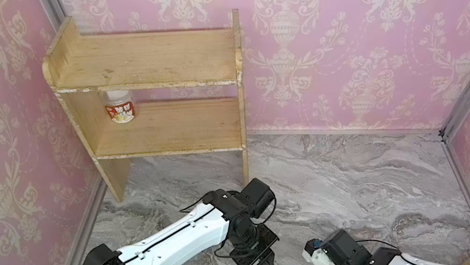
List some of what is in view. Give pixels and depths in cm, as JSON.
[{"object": "wooden two-tier shelf", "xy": [158, 128], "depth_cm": 95.5}]
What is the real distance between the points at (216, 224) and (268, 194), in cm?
16.7
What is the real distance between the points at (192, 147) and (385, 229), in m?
0.58
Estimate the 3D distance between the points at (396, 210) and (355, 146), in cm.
27.5
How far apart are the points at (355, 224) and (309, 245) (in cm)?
24.6
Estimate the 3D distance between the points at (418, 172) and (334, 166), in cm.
27.0
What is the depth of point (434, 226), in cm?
99.5
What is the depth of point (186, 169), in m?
1.14
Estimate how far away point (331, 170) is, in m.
1.14
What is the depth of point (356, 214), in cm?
101.7
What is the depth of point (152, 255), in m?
0.48
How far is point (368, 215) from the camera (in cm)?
101.6
